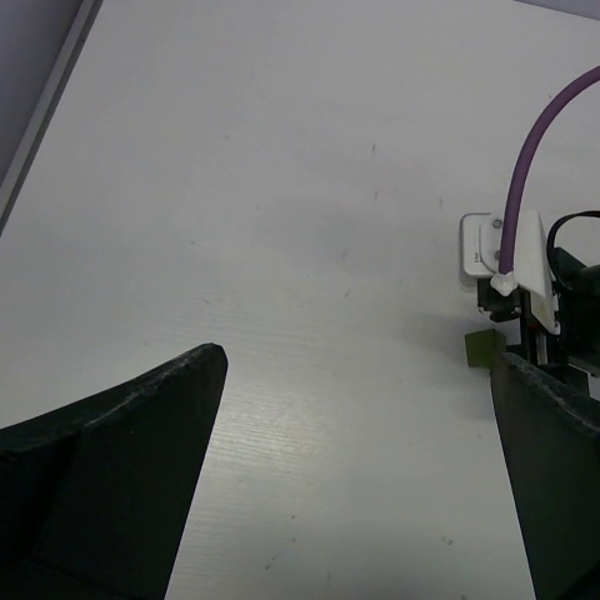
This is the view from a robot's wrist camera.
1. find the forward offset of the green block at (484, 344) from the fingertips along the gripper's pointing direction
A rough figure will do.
~16 cm
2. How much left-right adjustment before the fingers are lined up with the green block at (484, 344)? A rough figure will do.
right by 10 cm
